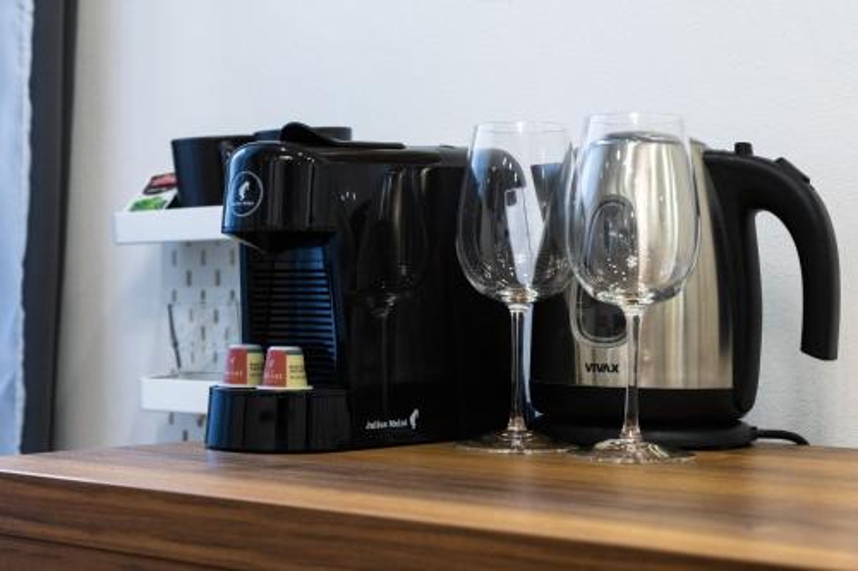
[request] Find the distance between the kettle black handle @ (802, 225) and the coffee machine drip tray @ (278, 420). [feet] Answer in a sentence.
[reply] The distance is about 1.2 ft.
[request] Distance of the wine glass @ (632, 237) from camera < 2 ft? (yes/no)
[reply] no
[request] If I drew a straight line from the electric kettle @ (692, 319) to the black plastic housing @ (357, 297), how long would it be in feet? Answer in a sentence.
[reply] I get 0.7 ft.
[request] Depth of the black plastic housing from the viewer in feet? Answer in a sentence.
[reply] It's roughly 4.4 ft from the lens.
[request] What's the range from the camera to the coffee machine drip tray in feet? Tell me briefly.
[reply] Roughly 4.2 ft.
